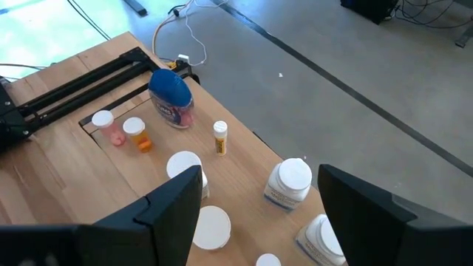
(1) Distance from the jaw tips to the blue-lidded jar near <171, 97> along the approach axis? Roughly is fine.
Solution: 23 cm.
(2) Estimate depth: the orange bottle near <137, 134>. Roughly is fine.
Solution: 33 cm.
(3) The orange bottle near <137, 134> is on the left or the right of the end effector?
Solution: Left.
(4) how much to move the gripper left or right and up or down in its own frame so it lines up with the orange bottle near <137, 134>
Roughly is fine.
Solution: 15 cm to the left, 6 cm down.
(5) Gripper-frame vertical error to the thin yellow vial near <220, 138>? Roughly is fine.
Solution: 6 cm down.
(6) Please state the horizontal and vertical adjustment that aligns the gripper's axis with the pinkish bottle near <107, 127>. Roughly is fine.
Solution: 20 cm to the left, 5 cm down.
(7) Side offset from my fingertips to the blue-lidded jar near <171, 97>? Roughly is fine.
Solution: 11 cm to the left.
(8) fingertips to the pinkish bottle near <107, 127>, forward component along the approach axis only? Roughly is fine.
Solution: 21 cm.
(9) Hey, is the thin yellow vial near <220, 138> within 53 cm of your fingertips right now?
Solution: Yes.
